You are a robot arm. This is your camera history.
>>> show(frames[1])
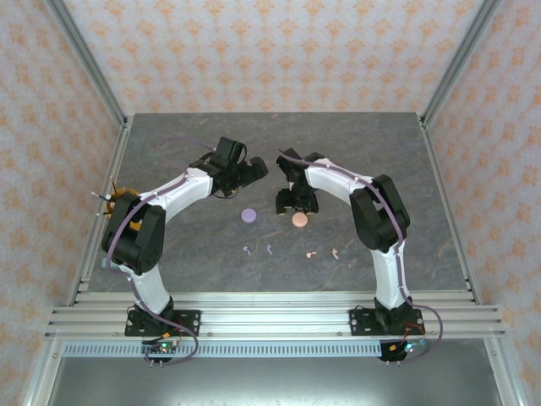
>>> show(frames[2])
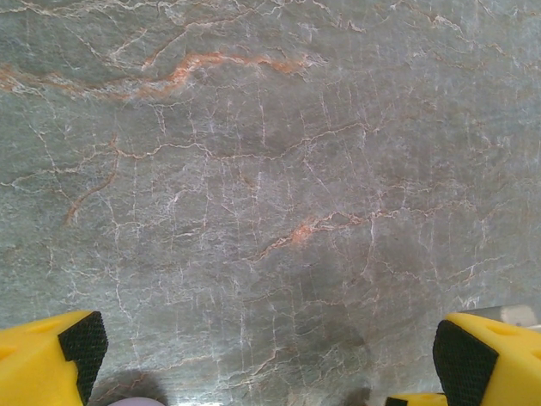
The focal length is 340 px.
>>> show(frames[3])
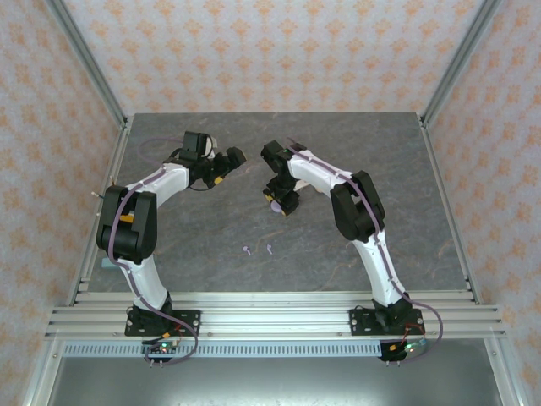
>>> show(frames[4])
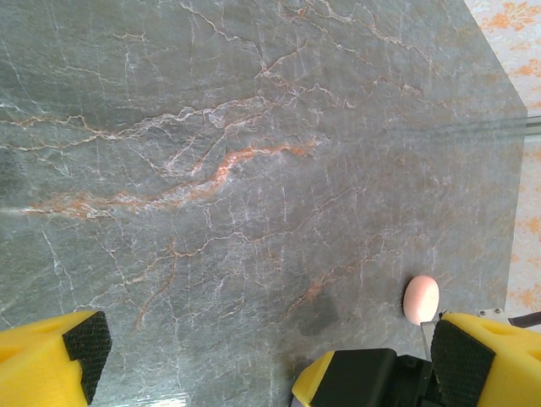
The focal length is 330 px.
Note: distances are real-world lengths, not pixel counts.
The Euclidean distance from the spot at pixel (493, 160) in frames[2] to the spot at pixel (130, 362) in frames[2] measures 343 millimetres.
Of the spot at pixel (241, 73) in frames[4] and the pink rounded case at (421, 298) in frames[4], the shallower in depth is the spot at pixel (241, 73) in frames[4].
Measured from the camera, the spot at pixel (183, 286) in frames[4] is 171 millimetres away.
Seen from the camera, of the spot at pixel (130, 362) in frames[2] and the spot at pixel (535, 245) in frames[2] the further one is the spot at pixel (535, 245) in frames[2].
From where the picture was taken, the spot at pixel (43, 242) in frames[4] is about 129 millimetres away.
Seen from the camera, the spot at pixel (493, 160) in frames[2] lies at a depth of 321 millimetres.
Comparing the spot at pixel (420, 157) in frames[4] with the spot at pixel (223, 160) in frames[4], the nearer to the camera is the spot at pixel (223, 160) in frames[4].
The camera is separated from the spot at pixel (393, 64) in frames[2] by 246 millimetres.
